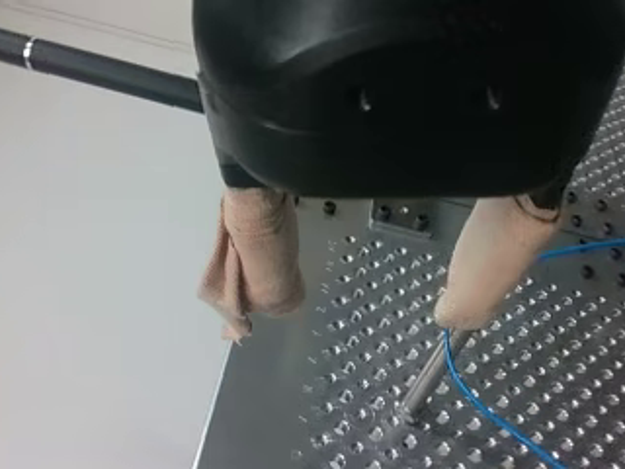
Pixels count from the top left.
deeper object, pixel (147, 313) vs the post near (426, 376)	pixel (147, 313)
viewer distance to pixel (135, 419)	32 cm
camera-to-pixel (581, 170) distance	56 cm
pixel (622, 253) depth value	49 cm
pixel (81, 217) depth estimate	41 cm
estimated depth of pixel (465, 350)	39 cm
pixel (549, 368) z-depth	39 cm
real distance the post near (426, 376) to pixel (81, 217)	25 cm
